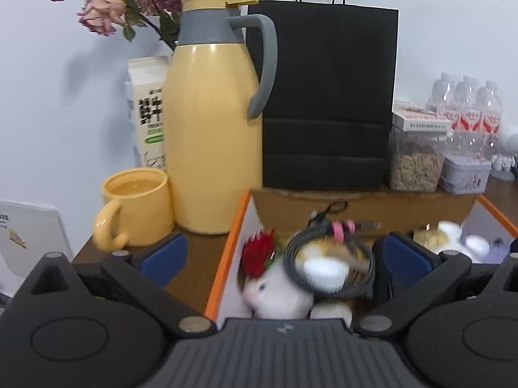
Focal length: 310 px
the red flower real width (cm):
3
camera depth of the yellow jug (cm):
37
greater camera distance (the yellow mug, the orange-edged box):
yellow mug
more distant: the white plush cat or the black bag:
black bag
